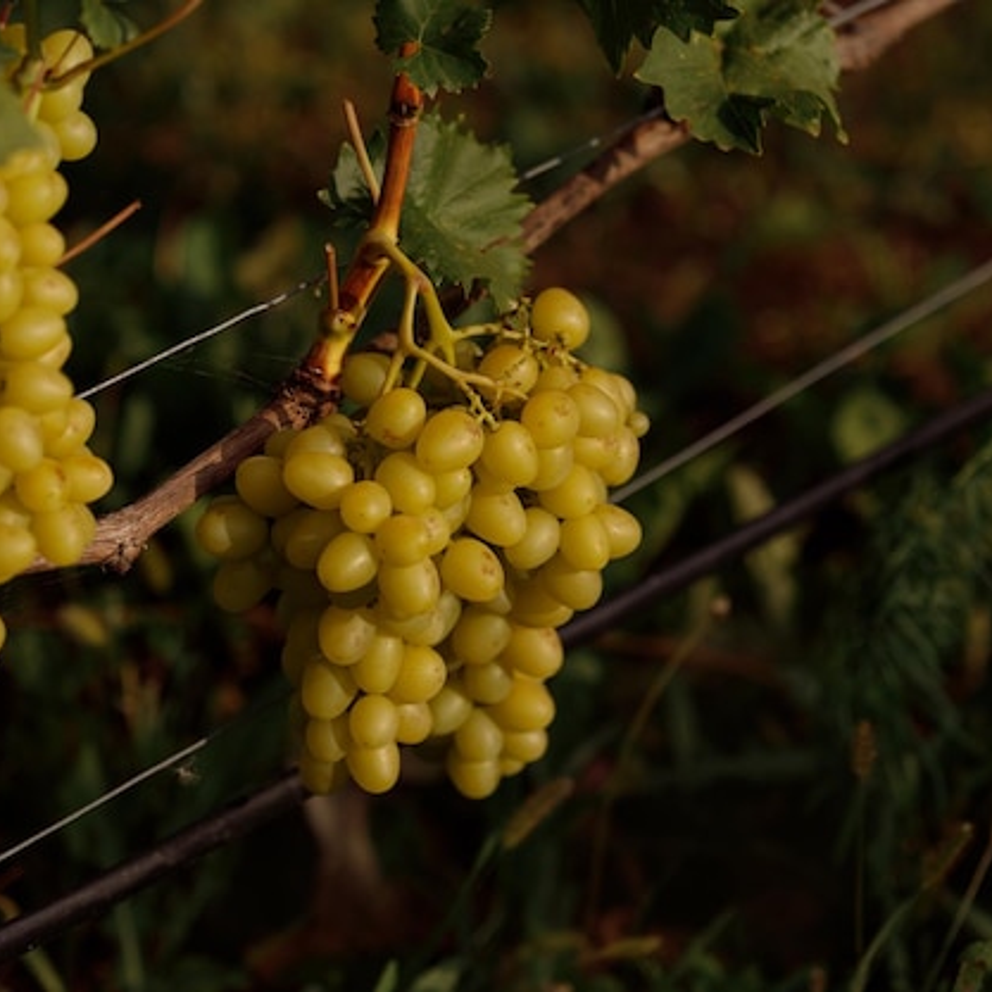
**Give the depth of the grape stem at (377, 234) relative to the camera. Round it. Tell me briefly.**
Close to 91 centimeters.

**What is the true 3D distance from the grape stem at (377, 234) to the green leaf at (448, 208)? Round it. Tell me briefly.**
Estimated: 5 centimeters.

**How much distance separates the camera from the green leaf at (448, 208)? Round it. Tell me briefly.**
It's roughly 95 centimeters from the lens.

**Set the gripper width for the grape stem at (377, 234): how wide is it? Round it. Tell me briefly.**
Somewhere near 1 centimeter.

